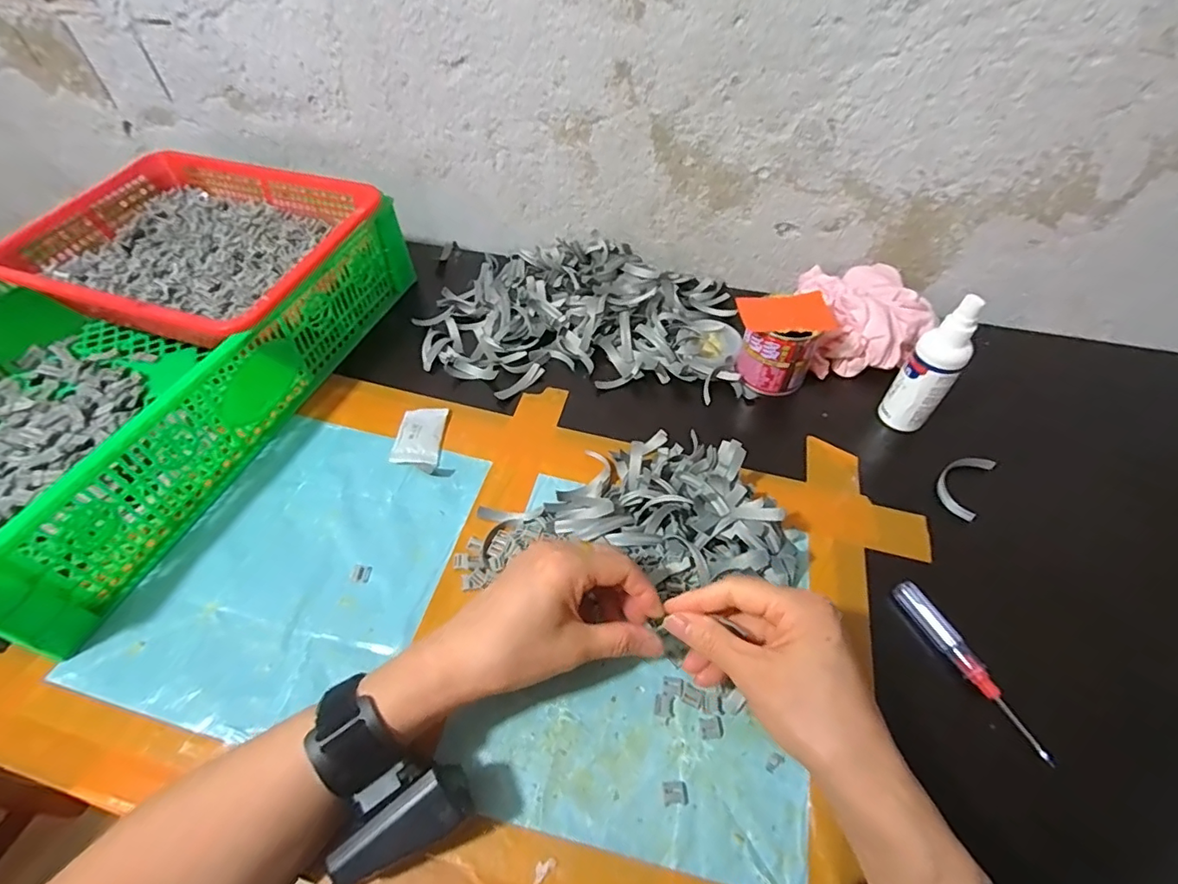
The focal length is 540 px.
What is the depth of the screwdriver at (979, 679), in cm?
35.4
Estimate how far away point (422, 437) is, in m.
0.475
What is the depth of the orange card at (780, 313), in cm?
47.9
